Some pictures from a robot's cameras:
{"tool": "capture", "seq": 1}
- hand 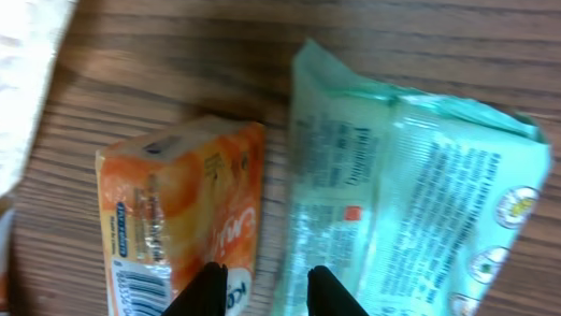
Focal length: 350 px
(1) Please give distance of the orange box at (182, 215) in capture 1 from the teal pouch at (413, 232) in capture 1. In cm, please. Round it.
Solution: 7 centimetres
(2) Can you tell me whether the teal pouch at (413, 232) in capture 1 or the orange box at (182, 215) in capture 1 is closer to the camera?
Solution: the orange box
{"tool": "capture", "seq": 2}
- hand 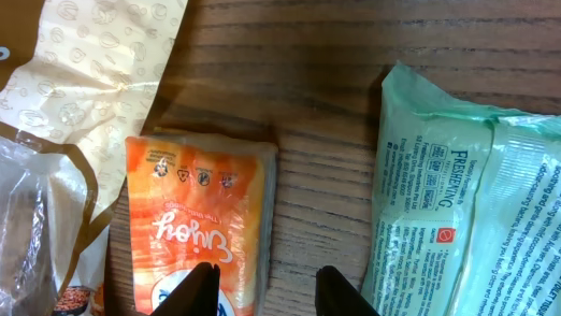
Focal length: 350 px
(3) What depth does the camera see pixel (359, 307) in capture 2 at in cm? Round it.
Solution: 7 centimetres
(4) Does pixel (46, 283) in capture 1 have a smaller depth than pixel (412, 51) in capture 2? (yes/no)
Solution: no
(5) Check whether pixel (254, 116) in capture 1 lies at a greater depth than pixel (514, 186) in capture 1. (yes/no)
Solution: yes
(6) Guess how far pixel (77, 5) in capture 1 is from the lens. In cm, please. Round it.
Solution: 12 centimetres
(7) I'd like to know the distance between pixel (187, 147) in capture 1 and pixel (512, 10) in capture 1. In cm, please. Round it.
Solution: 11 centimetres
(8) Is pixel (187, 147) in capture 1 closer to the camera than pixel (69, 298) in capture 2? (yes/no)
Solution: yes
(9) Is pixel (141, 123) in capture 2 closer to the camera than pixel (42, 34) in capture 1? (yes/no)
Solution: no
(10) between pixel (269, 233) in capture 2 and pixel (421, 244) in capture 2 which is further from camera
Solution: pixel (269, 233) in capture 2
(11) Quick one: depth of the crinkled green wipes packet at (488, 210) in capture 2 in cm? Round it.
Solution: 10 centimetres
